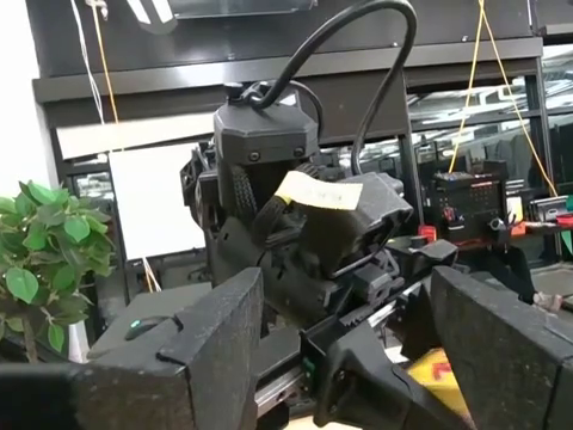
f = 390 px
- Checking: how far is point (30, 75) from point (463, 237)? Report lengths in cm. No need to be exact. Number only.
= 351
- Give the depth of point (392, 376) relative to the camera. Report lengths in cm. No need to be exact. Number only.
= 18
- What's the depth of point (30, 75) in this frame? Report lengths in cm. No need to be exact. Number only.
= 325
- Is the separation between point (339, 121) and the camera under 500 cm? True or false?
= True.
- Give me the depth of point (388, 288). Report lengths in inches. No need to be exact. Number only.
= 9
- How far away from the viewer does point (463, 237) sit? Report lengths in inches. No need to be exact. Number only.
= 92
